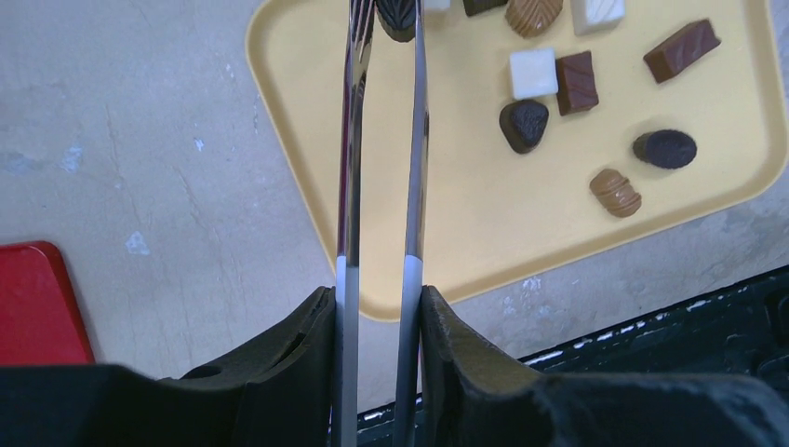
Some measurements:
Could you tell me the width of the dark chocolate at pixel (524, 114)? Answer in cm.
approximately 2.9 cm
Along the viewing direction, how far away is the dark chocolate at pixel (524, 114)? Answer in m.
approximately 0.244 m
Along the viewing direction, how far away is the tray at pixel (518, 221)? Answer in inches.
approximately 10.8 in
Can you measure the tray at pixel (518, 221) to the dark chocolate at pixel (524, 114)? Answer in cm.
approximately 7.2 cm
